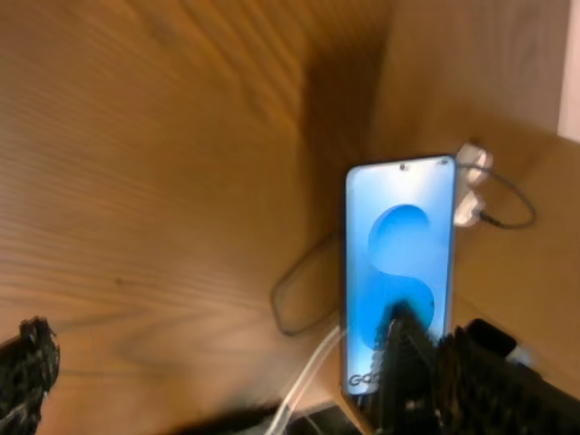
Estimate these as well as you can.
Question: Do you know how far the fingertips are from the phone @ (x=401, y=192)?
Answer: Around 171 millimeters

